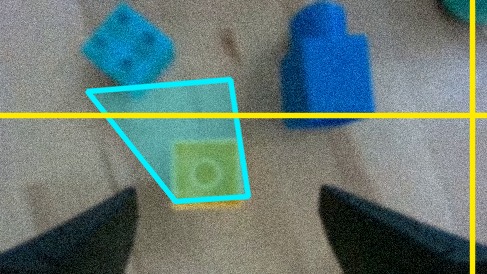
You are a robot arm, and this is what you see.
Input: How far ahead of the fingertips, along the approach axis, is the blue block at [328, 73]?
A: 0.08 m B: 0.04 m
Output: B
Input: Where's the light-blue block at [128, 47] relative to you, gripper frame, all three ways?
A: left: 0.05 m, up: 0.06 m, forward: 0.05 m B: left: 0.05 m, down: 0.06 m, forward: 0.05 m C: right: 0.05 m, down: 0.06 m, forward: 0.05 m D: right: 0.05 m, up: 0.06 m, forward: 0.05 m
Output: A
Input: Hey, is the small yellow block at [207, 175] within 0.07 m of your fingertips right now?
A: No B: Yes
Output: B
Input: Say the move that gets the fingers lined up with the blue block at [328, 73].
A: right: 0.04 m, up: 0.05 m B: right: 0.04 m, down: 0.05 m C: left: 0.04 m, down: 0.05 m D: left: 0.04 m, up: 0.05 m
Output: A
